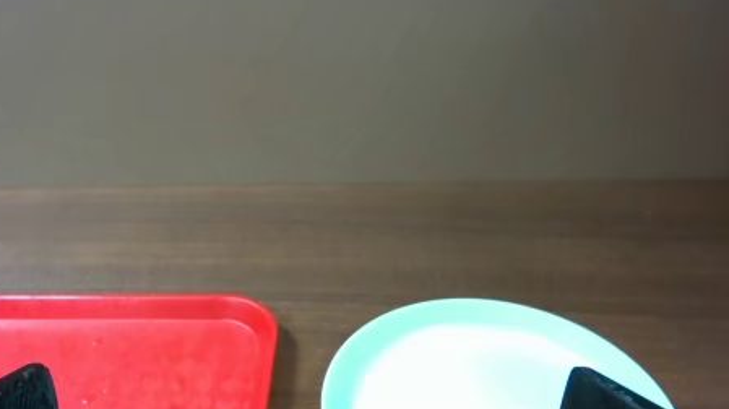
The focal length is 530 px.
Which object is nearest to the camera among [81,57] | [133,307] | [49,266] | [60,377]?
[60,377]

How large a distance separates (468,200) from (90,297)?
0.39 meters

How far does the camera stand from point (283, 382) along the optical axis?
1.121 ft

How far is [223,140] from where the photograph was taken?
0.59 metres

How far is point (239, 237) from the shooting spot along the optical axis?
508mm

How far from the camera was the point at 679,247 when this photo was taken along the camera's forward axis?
507 millimetres

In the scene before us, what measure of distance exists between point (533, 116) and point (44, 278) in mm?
518

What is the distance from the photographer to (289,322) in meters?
0.40

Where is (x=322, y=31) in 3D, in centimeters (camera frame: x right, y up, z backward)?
(-4.5, 17.9, -54.1)

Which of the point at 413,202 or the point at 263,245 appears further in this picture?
the point at 413,202

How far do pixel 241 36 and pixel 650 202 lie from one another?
46.5 cm

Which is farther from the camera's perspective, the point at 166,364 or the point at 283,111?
the point at 283,111

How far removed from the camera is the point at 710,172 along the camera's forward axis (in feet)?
2.08

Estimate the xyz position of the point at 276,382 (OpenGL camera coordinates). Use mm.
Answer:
(-58, -116, -341)

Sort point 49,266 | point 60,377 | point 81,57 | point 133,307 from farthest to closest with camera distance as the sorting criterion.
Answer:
1. point 81,57
2. point 49,266
3. point 133,307
4. point 60,377

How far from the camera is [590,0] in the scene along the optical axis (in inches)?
21.52

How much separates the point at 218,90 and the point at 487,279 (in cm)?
34.1

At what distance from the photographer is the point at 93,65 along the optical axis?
54.6cm

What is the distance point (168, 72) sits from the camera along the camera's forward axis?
55.3cm

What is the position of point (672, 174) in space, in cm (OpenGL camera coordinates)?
(34.7, 3.4, -63.4)

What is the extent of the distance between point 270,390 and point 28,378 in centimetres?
26.8

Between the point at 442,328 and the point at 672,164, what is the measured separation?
0.41 meters

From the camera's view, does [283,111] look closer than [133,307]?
No
